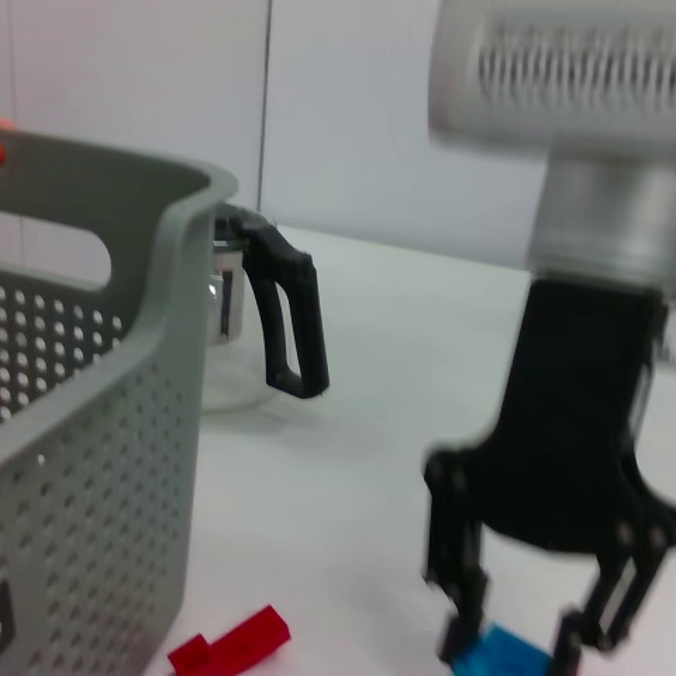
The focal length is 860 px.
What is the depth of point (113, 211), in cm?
35.0
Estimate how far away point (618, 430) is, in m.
0.29
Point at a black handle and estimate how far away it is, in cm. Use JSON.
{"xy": [272, 331], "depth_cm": 53.2}
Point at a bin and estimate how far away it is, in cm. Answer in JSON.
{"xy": [33, 421], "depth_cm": 21.5}
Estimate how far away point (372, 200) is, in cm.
90.7
